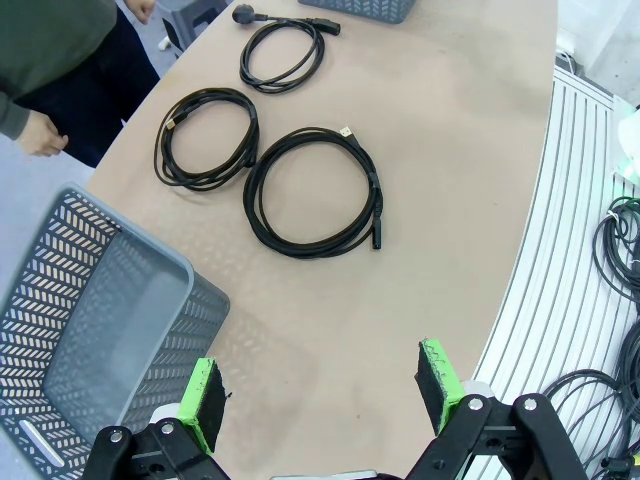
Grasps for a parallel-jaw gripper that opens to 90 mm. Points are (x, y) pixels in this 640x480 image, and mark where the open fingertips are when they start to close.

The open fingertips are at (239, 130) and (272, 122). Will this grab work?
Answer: Yes

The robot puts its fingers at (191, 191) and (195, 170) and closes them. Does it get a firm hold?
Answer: Yes

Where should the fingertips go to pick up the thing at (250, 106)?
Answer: [[150, 176], [182, 154]]

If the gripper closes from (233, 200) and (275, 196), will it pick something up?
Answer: Yes

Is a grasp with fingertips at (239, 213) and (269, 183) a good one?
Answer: No

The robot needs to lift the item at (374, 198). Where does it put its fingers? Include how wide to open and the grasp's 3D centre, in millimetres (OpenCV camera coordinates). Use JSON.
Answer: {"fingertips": [[238, 208], [270, 200]], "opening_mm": 41, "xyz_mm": [-79, -49, 435]}

